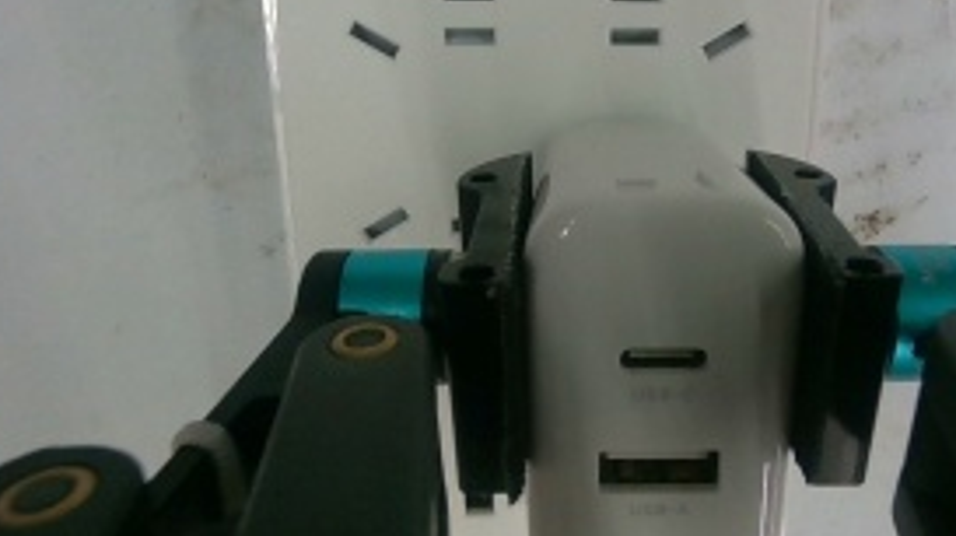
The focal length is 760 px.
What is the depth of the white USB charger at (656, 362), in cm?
8.8
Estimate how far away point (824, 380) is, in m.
0.084
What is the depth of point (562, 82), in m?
0.117
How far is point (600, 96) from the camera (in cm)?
11.8
